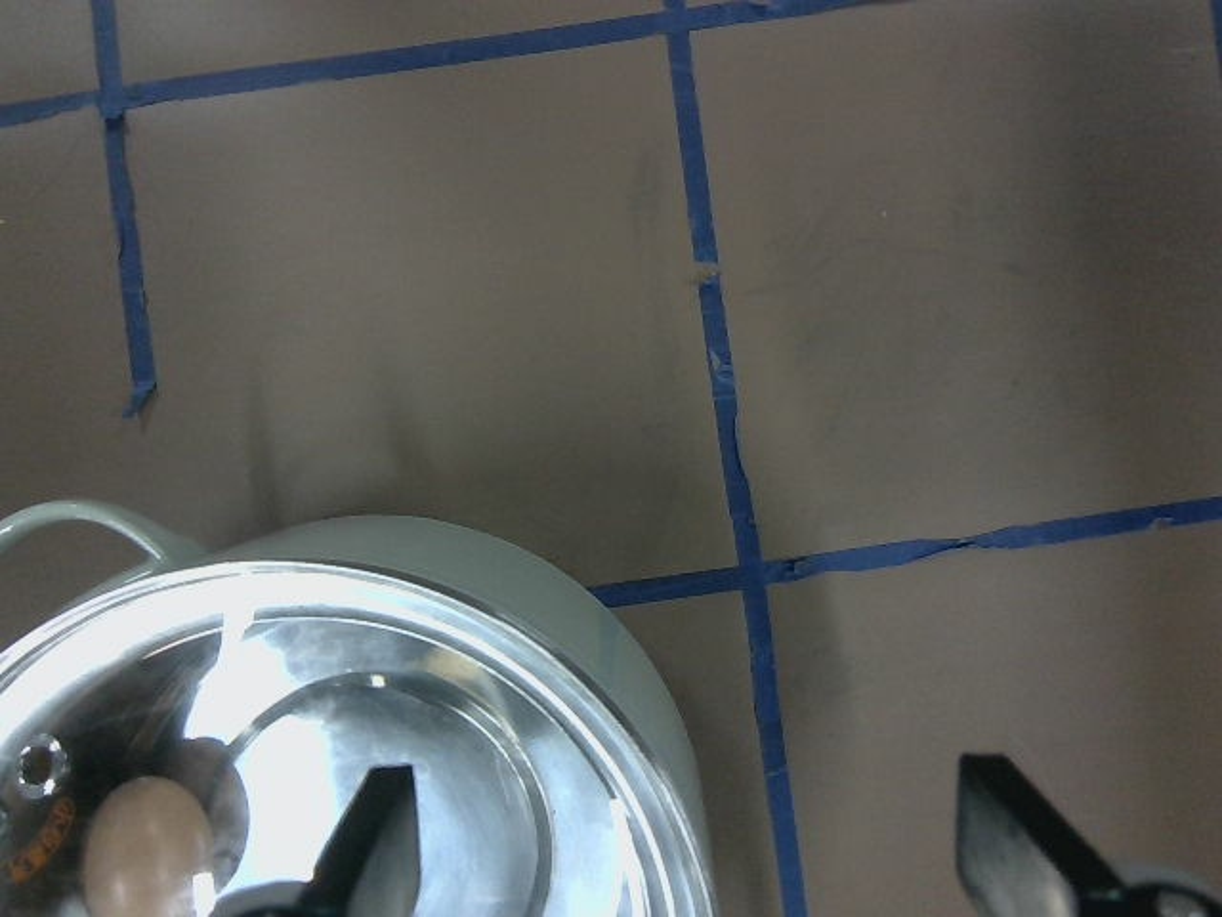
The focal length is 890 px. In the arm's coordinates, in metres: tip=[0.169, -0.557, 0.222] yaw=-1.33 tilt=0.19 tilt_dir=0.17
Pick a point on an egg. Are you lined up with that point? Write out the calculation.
Egg: pixel (149, 831)
Where the gripper would land: (641, 634)
Gap right in the picture ≈ -0.171 m
Gap up in the picture ≈ -0.056 m
Picture right, in the arm's axes = (cos(yaw), sin(yaw)) = (cos(-1.33), sin(-1.33)) = (0.238, -0.971)
Picture up, in the arm's axes = (-sin(yaw), cos(yaw)) = (0.971, 0.238)
Move = gap right * picture right + gap up * picture up = -0.171 * (0.238, -0.971) + (-0.056) * (0.971, 0.238) = (-0.095, 0.153) m
New position = tip + move = (0.169, -0.557) + (-0.095, 0.153) = (0.074, -0.404) m
Length of the move = sqrt((-0.095)^2 + 0.153^2) = 0.180 m
Lined up (within 0.02 m)? 0.180 >= 0.02, so no
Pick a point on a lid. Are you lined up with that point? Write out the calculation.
Lid: pixel (239, 740)
Where the gripper would land: (641, 634)
Gap right in the picture ≈ -0.150 m
Gap up in the picture ≈ -0.030 m
Picture right, in the arm's axes = (cos(yaw), sin(yaw)) = (cos(-1.33), sin(-1.33)) = (0.238, -0.971)
Picture up, in the arm's axes = (-sin(yaw), cos(yaw)) = (0.971, 0.238)
Move = gap right * picture right + gap up * picture up = -0.150 * (0.238, -0.971) + (-0.030) * (0.971, 0.238) = (-0.065, 0.139) m
New position = tip + move = (0.169, -0.557) + (-0.065, 0.139) = (0.104, -0.418) m
Length of the move = sqrt((-0.065)^2 + 0.139^2) = 0.153 m
Lined up (within 0.02 m)? 0.153 >= 0.02, so no
